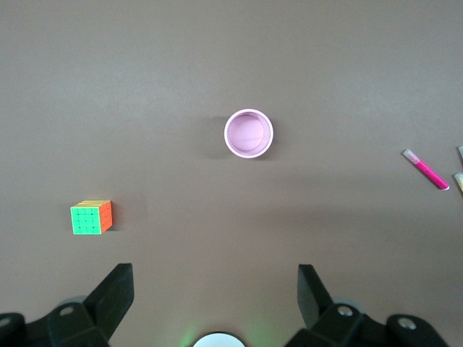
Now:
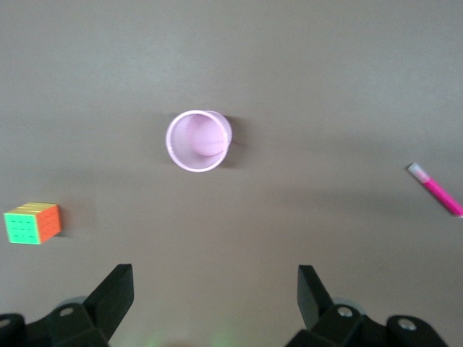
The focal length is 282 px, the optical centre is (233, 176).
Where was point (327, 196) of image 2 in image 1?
[343, 180]
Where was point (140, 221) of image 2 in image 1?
[186, 211]
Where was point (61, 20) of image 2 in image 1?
[125, 45]
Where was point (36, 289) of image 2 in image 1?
[85, 284]
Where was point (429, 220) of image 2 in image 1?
[422, 194]
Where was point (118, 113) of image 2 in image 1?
[170, 118]
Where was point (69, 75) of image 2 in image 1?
[129, 88]
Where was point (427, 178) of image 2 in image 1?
[418, 160]
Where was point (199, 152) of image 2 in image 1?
[239, 148]
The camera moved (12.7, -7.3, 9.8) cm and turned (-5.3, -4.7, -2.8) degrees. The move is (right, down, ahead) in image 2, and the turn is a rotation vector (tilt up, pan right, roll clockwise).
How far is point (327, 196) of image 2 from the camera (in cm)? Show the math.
Same point in image 1: (343, 180)
Lens distortion: small
Without the rotation = (343, 180) rotated by (5.3, 4.7, 2.8) degrees = (371, 160)
Shift in x = 371 - 327 = 44 px
Pixels from centre = 371 - 233 = 138 px
Depth = (focal length * move right - pixels from centre * move ahead) / shift = (282 * 12.7 - 138 * 9.8) / 44 = (3581.4 - 1352.4) / 44 = 2229 / 44 = 50.7 cm
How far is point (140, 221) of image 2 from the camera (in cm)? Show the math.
Same point in image 1: (186, 211)
Lens distortion: small
Without the rotation = (186, 211) rotated by (5.3, 4.7, 2.8) degrees = (209, 183)
Shift in x = 209 - 140 = 69 px
Pixels from centre = 209 - 233 = -24 px
Depth = (focal length * move right - pixels from centre * move ahead) / shift = (282 * 12.7 - (-24) * 9.8) / 69 = (3581.4 - (-235.2)) / 69 = 3816.6 / 69 = 55.3 cm
